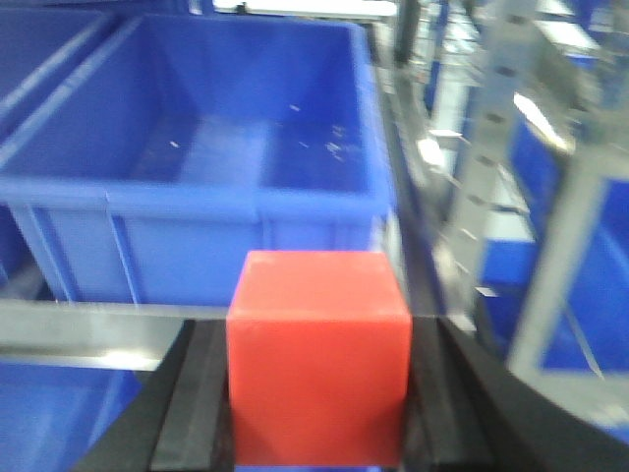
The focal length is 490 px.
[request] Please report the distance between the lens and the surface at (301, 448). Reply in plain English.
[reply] Depth: 89 mm.
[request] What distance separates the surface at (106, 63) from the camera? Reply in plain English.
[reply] Roughly 616 mm.
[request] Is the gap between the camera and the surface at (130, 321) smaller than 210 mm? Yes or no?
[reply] no
